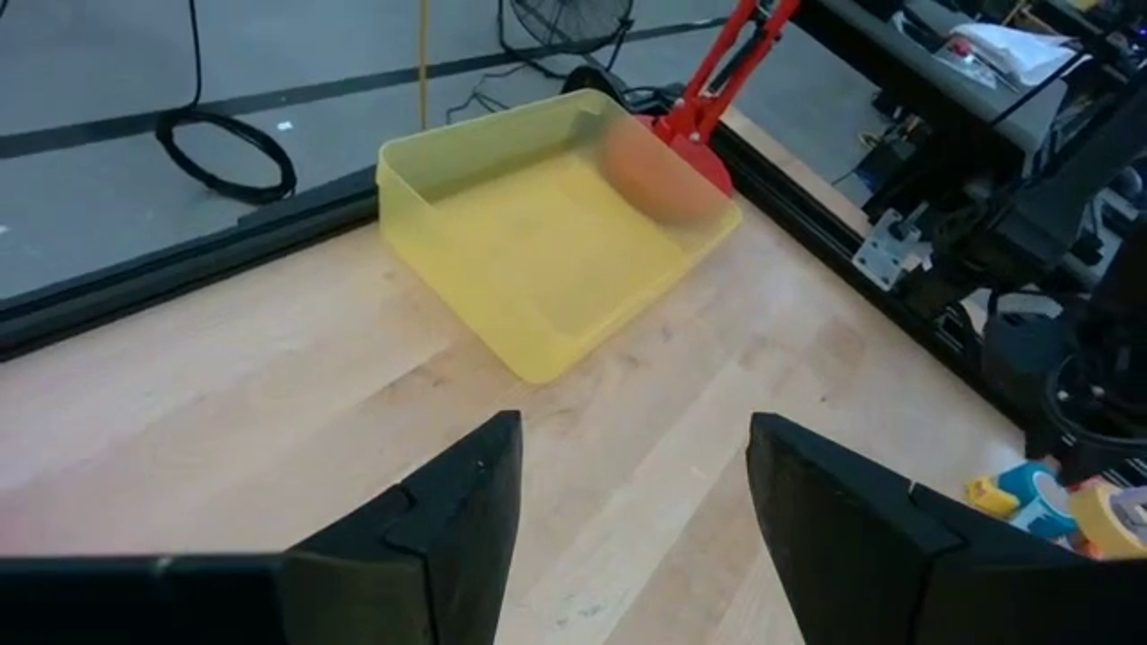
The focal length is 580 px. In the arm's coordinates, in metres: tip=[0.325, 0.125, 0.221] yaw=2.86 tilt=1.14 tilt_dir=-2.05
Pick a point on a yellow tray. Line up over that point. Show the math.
Yellow tray: pixel (540, 253)
Where the gripper would land: below the image
Gap right in the image ≈ 0.044 m
Gap up in the image ≈ 0.304 m
Image right, in the arm's axes = (cos(yaw), sin(yaw)) = (cos(2.86), sin(2.86)) = (-0.961, 0.278)
Image up, in the arm's axes = (-sin(yaw), cos(yaw)) = (-0.278, -0.961)
Move = gap right × image right + gap up × image up = 0.044 × (-0.961, 0.278) + 0.304 × (-0.278, -0.961) = (-0.127, -0.280) m
Goal = tip + move = (0.325, 0.125) + (-0.127, -0.280) = (0.198, -0.155) m
Distance to move = √((-0.127)² + (-0.280)²) = 0.307 m
Already lined up (within 0.02 m)? 0.307 ≥ 0.02, so no
